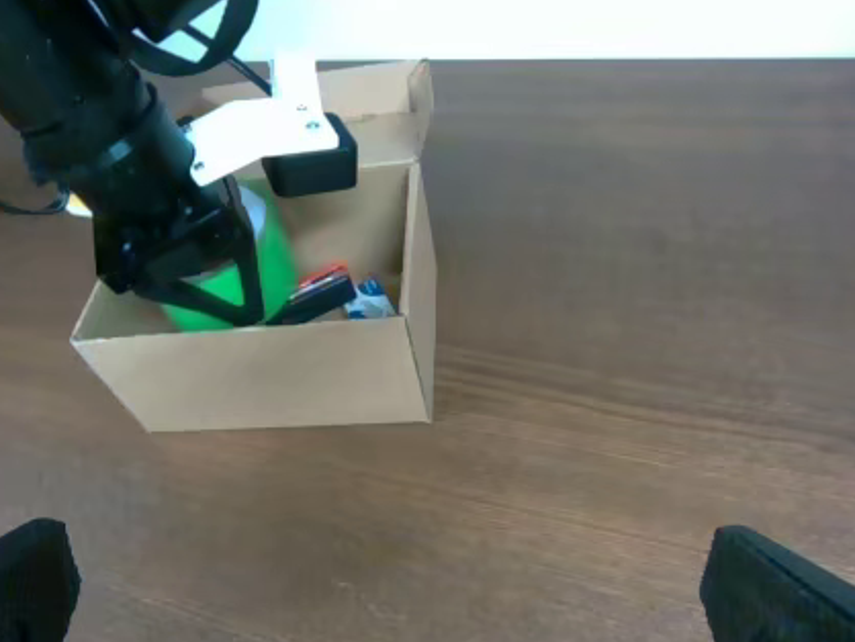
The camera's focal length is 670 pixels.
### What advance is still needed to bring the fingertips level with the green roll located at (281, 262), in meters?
approximately 0.317 meters

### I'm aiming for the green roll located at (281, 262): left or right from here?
left

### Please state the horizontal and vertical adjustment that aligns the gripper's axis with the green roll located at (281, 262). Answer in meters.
left 0.071 meters / down 0.074 meters

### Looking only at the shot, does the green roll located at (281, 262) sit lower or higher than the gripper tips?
higher

